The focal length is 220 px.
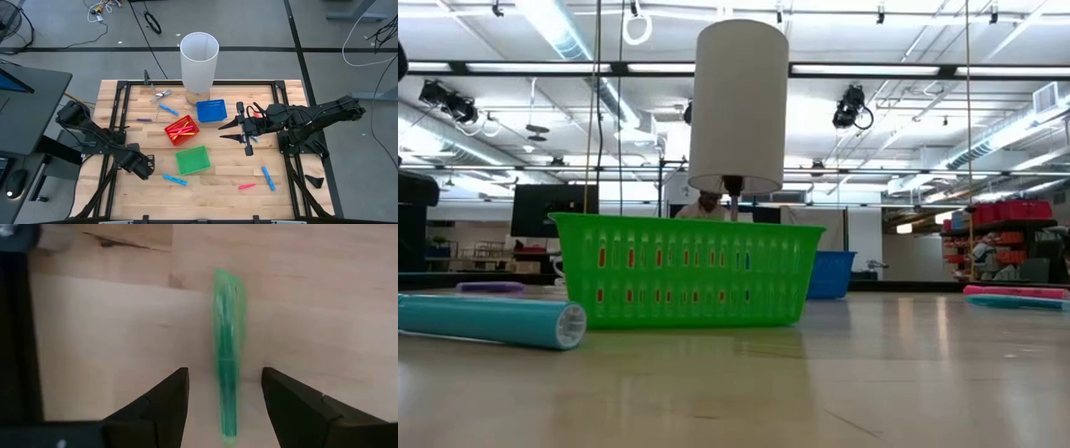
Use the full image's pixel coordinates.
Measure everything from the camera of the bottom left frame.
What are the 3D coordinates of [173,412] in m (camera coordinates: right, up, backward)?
(-0.009, -0.026, -0.075)

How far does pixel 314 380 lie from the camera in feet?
0.369

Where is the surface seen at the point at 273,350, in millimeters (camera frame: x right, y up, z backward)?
(38, -7, -111)

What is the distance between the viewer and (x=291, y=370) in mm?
112

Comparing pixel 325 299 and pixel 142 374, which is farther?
pixel 142 374

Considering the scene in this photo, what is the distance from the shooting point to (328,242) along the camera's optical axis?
0.094 metres

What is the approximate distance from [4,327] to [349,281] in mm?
163

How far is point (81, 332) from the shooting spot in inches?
4.65

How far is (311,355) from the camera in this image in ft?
0.358

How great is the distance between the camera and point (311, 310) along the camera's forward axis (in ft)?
0.338

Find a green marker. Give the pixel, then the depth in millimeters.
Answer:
(225,352), 110 millimeters

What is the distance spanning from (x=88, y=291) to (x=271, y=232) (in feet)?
0.299

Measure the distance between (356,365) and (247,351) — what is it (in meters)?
0.056

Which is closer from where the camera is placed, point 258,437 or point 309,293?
point 309,293

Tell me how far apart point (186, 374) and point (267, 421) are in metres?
0.059

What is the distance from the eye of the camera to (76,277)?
11.0cm

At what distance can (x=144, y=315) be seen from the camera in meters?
0.112
